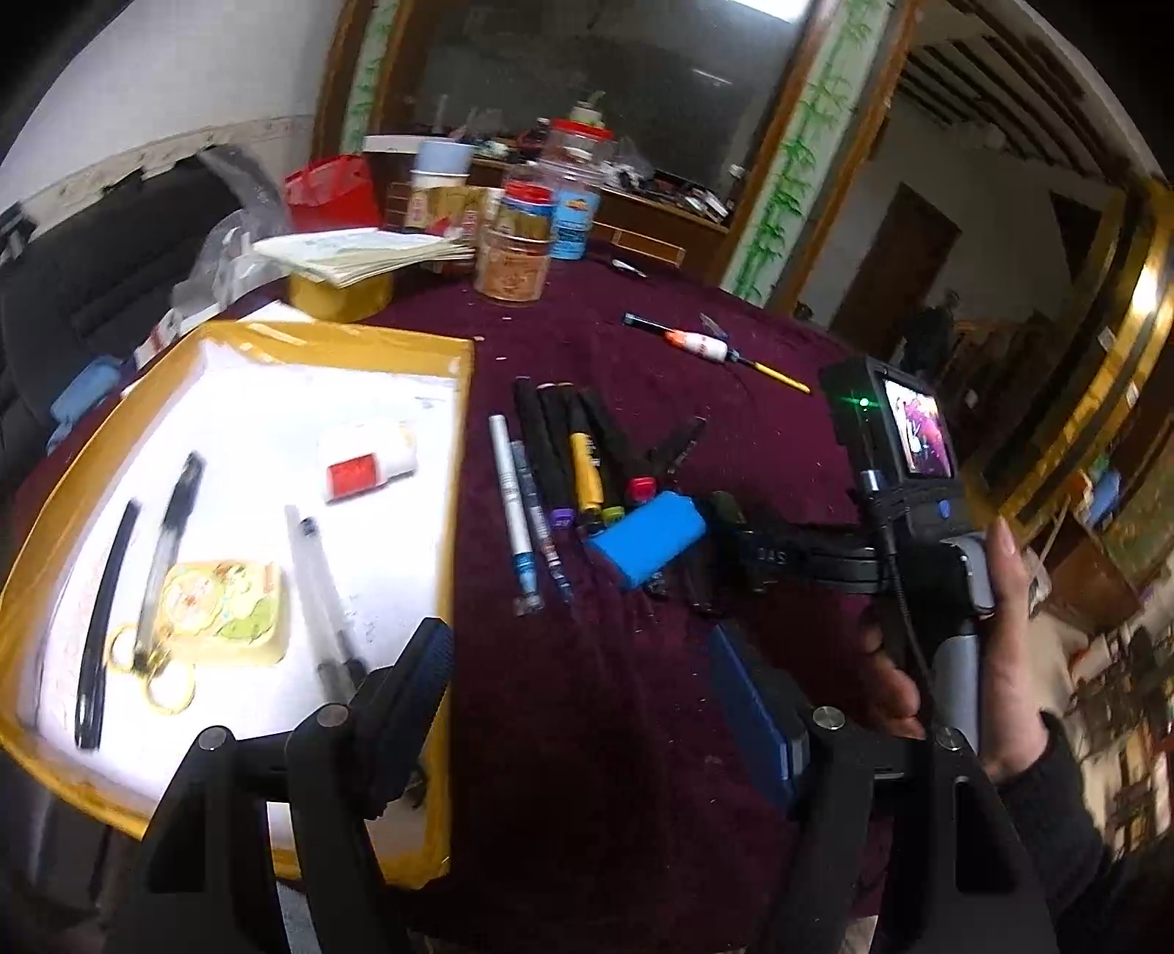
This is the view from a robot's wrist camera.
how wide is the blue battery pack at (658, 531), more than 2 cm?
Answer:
Yes.
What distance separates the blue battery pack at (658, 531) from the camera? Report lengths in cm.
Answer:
24.2
